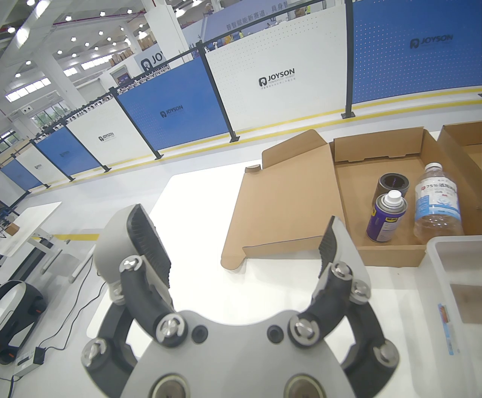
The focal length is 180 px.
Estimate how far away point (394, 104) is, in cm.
194.9
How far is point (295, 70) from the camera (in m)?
1.936
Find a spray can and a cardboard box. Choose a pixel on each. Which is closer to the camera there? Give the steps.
Spray can: at (390, 206), depth ≈ 27.2 cm
Cardboard box: at (287, 202), depth ≈ 42.6 cm
Comparison: 27.2 < 42.6
Answer: spray can
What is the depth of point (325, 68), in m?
1.858
